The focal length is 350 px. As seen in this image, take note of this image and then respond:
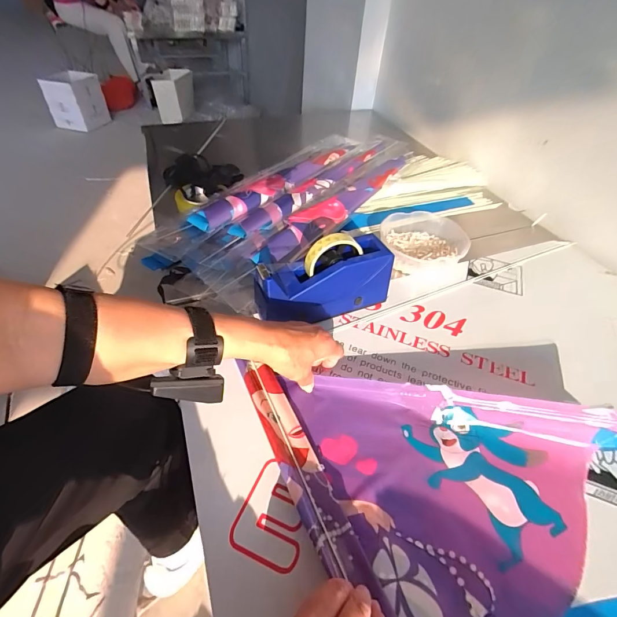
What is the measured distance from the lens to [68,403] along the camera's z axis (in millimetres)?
393

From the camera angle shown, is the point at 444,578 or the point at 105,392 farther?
the point at 105,392

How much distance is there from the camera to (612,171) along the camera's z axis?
65.4cm

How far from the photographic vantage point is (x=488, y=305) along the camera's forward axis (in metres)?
0.578

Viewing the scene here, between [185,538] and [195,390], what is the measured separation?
396mm

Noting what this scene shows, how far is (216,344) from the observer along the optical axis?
33.6 cm

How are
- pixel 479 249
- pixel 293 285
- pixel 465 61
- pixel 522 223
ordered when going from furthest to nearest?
pixel 465 61 > pixel 522 223 > pixel 479 249 > pixel 293 285

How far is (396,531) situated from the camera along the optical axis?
1.136 feet

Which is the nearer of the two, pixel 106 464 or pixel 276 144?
pixel 106 464

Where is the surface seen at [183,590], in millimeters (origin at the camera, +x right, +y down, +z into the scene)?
(-235, 530, 653)

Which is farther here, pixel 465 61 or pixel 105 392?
pixel 465 61

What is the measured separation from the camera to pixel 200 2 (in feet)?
6.987

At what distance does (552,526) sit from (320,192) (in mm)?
624

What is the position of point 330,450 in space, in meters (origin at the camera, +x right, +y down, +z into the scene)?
(0.026, 0.163, 0.401)

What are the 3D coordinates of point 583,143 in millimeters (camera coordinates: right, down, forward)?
(520, -313, 657)

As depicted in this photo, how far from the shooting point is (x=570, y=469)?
1.283 ft

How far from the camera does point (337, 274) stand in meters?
0.488

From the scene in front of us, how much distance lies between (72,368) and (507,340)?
0.546m

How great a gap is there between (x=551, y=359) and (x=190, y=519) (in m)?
0.622

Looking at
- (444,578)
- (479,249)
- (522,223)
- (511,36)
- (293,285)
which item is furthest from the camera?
(511,36)

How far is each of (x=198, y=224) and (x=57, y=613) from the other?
73.8 cm

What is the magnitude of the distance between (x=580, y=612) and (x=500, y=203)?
0.754m

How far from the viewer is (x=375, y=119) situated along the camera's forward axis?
45.67 inches
